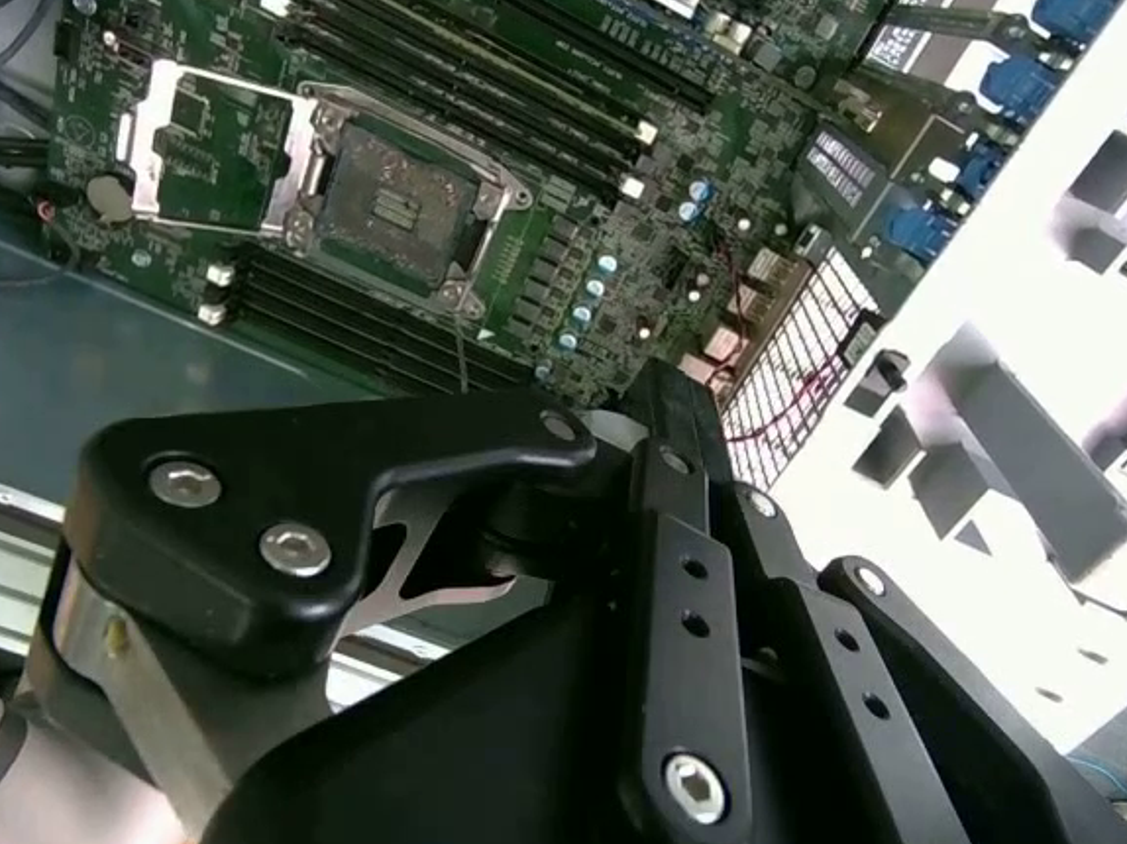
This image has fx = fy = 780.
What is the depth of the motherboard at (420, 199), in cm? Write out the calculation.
Actual span ≈ 31.7 cm
Edge pixels: (61, 199), (792, 199)
Apparent span = 792 - 61 = 731 px
Depth = focal length · actual span / apparent span = 780 · 31.7 / 731 = 33.8 cm
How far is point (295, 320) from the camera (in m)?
0.36
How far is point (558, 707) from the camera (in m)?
0.07
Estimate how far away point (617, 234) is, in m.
0.34
